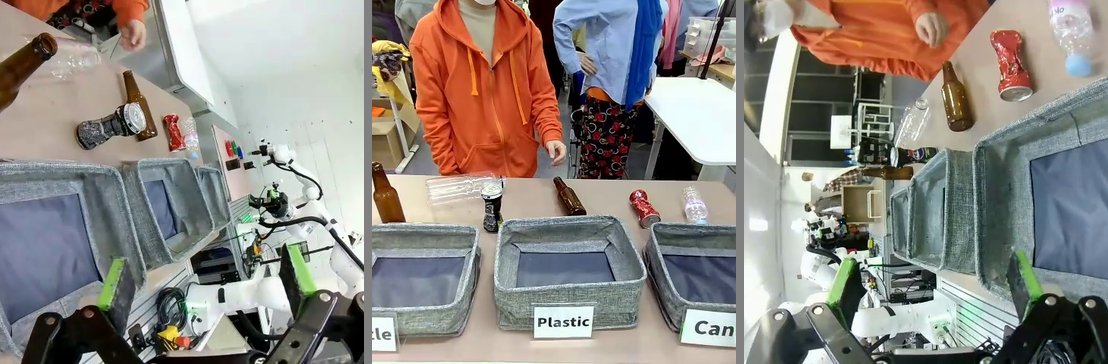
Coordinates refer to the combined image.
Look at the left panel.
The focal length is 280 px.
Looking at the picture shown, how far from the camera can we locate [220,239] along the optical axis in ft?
6.662

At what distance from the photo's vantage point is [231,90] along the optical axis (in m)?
3.663

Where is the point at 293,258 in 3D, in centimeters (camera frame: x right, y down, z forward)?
(5.3, 3.6, 12.0)

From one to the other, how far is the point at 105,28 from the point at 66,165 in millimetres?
2470

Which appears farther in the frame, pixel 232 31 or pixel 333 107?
pixel 333 107

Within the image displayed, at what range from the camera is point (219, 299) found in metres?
0.931

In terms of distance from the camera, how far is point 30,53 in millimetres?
210

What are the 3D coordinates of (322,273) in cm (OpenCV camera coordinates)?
(180.0, 118.2, 310.5)

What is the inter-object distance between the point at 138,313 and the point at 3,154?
59.8 cm

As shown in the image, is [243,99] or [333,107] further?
[243,99]

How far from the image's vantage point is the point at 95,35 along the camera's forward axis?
211.0 centimetres

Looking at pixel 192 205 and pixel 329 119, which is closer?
pixel 192 205

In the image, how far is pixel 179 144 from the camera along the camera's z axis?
2.936 feet

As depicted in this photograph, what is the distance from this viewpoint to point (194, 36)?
1.764 m

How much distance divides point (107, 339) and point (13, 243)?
32.0cm

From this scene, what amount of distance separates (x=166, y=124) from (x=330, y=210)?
3075 mm

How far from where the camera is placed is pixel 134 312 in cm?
72.3
